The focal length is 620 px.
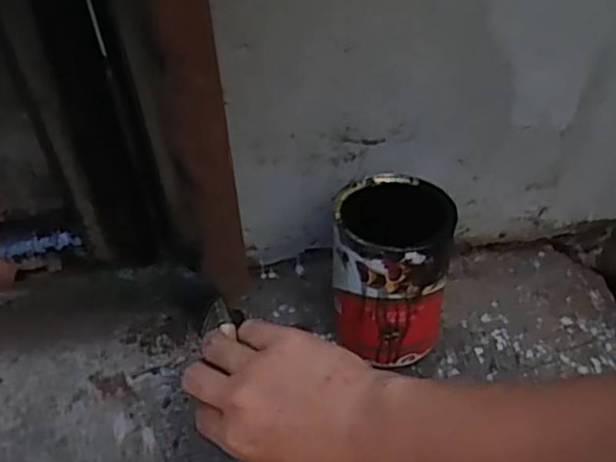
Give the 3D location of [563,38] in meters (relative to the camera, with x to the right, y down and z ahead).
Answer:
(0.204, -0.154, 0.480)

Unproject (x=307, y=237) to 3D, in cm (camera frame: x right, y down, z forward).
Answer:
(0.0, 0.6, 59.7)

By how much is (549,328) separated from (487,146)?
0.190 metres

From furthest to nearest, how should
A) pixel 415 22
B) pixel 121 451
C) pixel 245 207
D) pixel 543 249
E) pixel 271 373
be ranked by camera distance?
1. pixel 543 249
2. pixel 245 207
3. pixel 121 451
4. pixel 415 22
5. pixel 271 373

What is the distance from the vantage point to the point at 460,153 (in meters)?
0.549

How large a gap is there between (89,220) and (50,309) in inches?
8.65

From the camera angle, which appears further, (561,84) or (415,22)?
(561,84)

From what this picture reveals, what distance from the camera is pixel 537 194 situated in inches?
23.21

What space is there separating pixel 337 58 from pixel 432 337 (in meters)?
0.251

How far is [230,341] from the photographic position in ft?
1.178

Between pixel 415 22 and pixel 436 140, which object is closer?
pixel 415 22

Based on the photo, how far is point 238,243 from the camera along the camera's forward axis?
0.450 meters

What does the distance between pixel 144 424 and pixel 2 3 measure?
326mm

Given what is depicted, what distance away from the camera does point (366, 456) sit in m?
0.303

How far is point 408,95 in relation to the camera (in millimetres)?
493

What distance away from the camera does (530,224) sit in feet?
2.013

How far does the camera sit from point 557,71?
0.496 meters

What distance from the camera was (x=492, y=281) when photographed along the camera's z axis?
0.627 m

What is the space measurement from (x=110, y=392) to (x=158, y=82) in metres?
0.282

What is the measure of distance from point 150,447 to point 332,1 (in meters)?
0.364

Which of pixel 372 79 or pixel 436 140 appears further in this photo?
pixel 436 140

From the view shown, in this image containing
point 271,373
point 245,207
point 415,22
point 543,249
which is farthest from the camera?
point 543,249

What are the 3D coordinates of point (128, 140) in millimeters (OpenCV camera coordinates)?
(-106, -54, 377)
